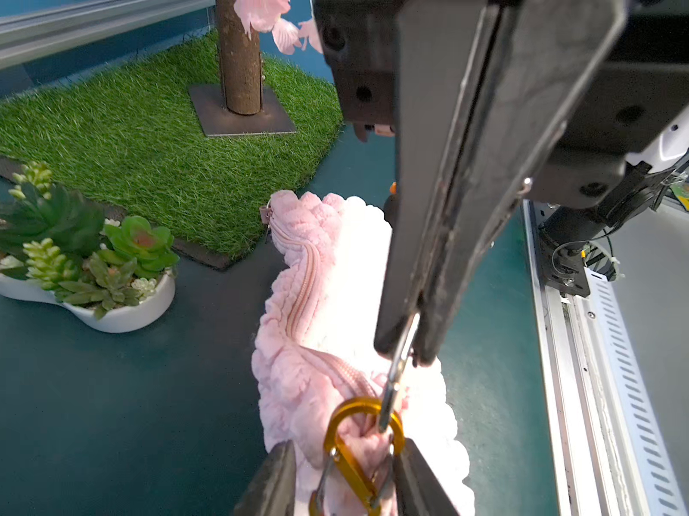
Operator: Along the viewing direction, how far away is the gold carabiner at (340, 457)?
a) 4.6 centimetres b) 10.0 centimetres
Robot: b) 10.0 centimetres
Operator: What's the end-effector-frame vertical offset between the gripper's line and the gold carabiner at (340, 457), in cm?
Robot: Down: 0.9 centimetres.
